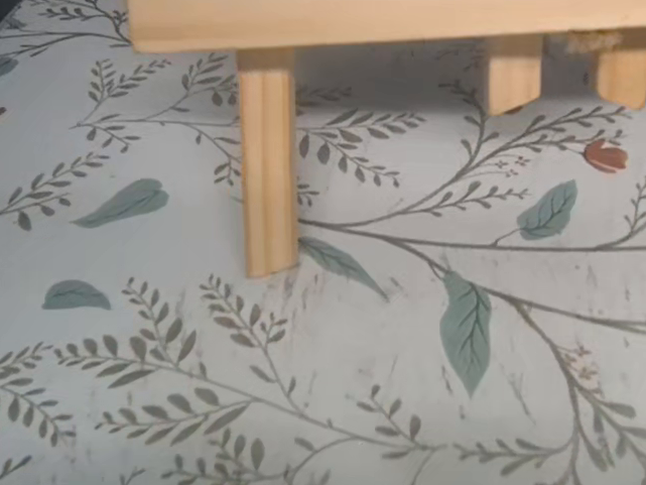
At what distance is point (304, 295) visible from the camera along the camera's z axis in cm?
21.5

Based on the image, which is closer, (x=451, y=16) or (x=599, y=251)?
(x=451, y=16)

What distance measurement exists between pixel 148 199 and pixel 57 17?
0.482ft

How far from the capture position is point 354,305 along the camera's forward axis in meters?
0.210

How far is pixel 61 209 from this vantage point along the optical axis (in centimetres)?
25.7

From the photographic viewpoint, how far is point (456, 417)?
181mm

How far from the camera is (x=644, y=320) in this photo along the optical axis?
0.191 meters

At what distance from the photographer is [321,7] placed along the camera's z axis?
162 millimetres

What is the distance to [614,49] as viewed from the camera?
0.565 feet

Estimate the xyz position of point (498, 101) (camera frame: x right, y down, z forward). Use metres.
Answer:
(0.050, -0.037, 0.185)

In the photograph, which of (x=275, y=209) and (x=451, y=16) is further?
(x=275, y=209)

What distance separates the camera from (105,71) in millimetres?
312

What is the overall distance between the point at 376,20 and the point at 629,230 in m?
0.112

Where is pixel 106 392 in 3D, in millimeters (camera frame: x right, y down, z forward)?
(-60, 39, 205)

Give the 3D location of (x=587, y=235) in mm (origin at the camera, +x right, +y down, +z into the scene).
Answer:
(88, -2, 214)

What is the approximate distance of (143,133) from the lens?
280 millimetres

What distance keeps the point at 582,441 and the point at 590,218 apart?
2.98 inches

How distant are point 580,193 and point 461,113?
5.9 centimetres

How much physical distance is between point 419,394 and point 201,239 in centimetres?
9.3

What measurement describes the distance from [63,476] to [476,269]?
12.7cm
